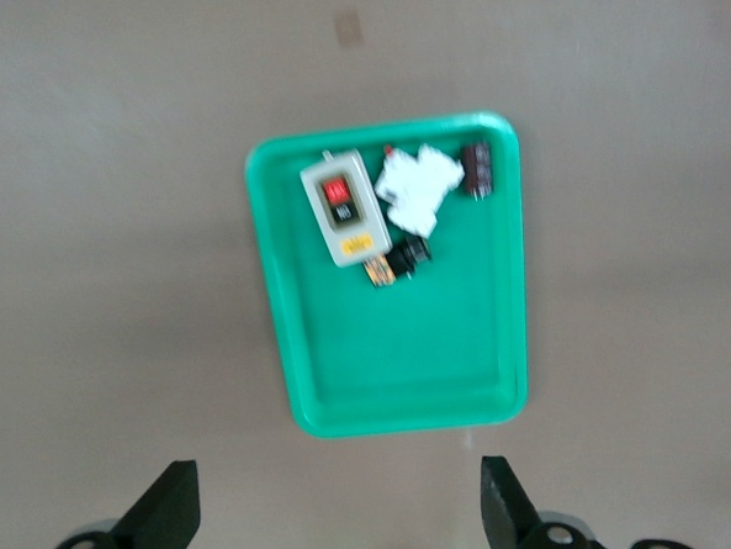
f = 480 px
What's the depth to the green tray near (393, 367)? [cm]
I'd say 54.6 cm.
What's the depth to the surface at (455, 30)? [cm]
I'd say 44.7 cm.
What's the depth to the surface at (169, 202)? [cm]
I'd say 50.5 cm.
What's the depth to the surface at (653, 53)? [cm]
I'd say 44.4 cm.
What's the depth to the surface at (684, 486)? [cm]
I'd say 57.6 cm.
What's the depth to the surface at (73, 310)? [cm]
I'd say 54.4 cm.
